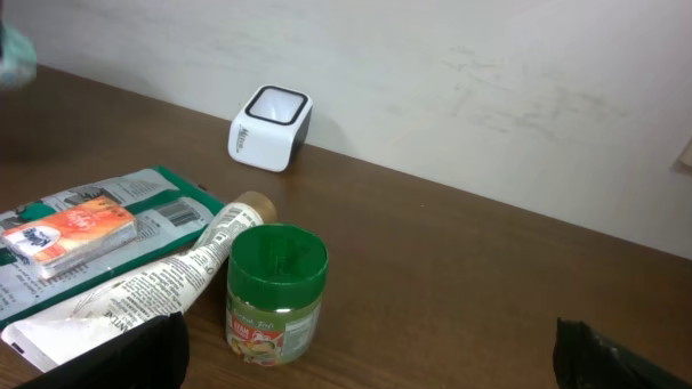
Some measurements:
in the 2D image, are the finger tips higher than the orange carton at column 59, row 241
No.
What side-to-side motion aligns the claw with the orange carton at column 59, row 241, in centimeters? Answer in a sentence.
Taken left-right from the claw, the orange carton at column 59, row 241 is located 22.9cm left.
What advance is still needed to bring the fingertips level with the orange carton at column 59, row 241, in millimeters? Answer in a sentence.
In the pointing direction, the distance still to close between the jaws and the orange carton at column 59, row 241 is 167mm.
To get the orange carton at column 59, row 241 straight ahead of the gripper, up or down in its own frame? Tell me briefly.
You'd move down.
